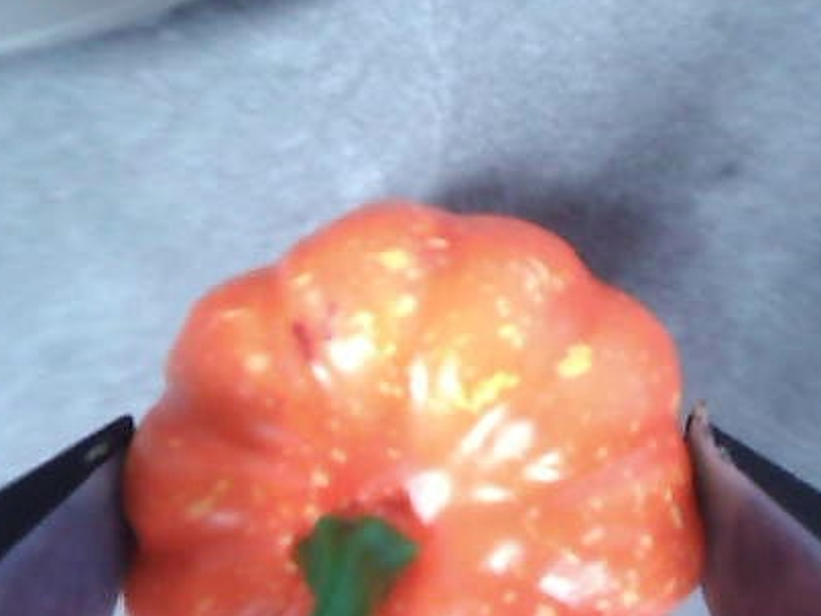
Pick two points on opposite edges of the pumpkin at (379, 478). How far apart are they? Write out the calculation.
Real span ≈ 6.9 cm
Edges: (127, 478), (689, 478)
Span in the image = 689 - 127 = 562 px
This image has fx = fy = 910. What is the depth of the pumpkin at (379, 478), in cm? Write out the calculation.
Depth = focal length * real span / span in the image = 910 * 6.9 / 562 = 11.2 cm
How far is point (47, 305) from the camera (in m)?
0.17
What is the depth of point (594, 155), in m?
0.17
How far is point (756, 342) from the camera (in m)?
0.17
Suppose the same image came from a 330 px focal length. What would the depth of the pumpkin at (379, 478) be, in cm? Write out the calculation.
Depth = focal length * real span / span in the image = 330 * 6.9 / 562 = 4.1 cm
